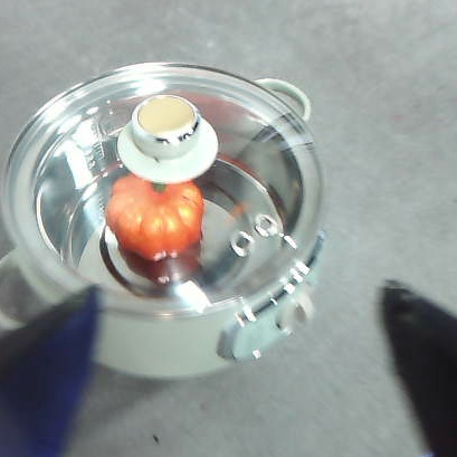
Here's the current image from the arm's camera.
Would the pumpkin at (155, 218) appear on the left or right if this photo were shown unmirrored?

Left.

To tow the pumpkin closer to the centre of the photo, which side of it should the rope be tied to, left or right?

Right.

